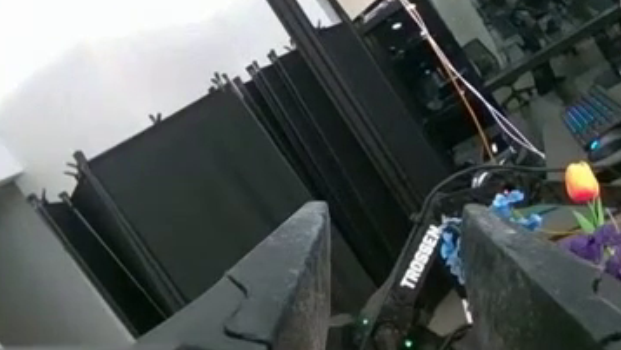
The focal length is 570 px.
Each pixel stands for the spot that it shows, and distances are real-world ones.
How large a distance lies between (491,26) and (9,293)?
342.5cm

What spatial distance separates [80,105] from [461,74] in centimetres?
242.7

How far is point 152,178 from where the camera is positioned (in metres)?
2.62

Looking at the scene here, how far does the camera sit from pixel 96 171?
2.52 metres

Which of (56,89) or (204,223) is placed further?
(56,89)

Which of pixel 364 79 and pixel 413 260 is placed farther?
pixel 364 79

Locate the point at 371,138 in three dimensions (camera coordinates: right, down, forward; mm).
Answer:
(107, -64, 971)

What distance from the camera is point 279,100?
3100mm

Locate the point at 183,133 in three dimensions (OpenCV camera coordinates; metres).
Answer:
(-0.603, -0.206, 2.750)

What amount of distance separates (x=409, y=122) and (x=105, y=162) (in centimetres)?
180.9

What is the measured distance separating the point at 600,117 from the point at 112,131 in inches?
106.40

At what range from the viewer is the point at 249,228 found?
2791 millimetres

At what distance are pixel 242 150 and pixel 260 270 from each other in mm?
2824

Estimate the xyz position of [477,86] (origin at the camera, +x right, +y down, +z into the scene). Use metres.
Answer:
(1.158, -0.613, 3.783)

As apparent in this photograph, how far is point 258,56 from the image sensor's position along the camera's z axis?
3551 millimetres

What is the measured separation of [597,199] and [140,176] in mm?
2219

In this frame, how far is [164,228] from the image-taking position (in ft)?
8.51

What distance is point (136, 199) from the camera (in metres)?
2.57

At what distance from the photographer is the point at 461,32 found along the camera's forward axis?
3.77m

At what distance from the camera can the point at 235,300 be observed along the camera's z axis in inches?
2.75

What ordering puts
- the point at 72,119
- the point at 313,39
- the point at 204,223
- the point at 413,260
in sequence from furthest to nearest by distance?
the point at 72,119, the point at 204,223, the point at 313,39, the point at 413,260

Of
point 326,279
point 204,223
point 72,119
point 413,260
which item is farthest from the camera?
point 72,119

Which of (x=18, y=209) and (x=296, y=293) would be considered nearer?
(x=296, y=293)
